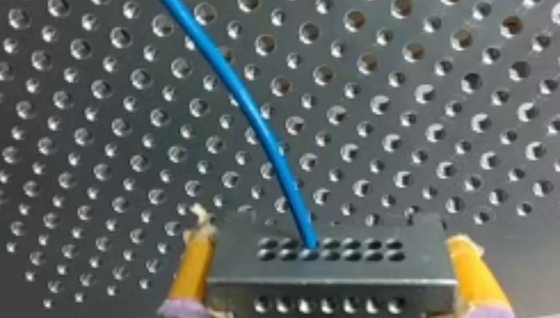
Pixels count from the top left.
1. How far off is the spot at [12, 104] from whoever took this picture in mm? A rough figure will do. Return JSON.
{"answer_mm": 330}
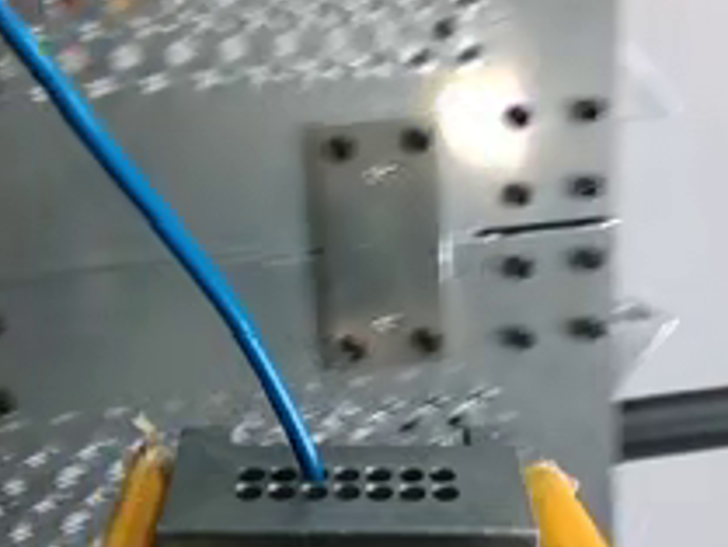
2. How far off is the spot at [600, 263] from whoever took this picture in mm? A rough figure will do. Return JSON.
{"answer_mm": 440}
